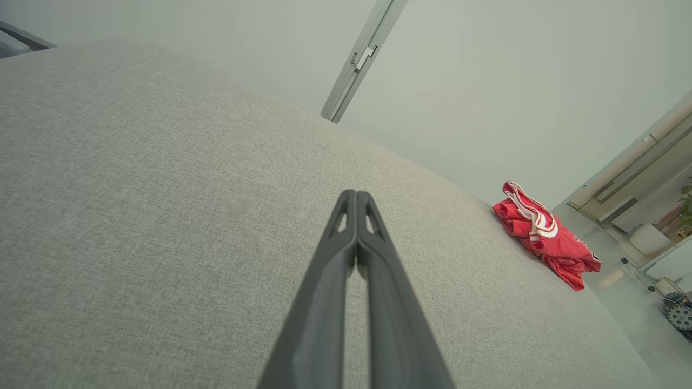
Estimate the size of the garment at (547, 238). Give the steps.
Physical size ~ 20.1 cm
Endpoints: (504, 200), (584, 272)
Apparent size = sqrt((584 - 504)**2 + (272 - 200)**2) = 108 px
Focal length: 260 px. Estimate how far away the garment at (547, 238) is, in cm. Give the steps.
Depth = focal length * physical size / apparent size = 260 * 20.1 / 108 = 48.4 cm
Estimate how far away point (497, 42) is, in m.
0.696
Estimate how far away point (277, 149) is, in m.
0.324
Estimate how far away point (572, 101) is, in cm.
78.9
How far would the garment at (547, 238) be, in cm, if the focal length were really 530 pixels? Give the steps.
Depth = focal length * physical size / apparent size = 530 * 20.1 / 108 = 98.6 cm
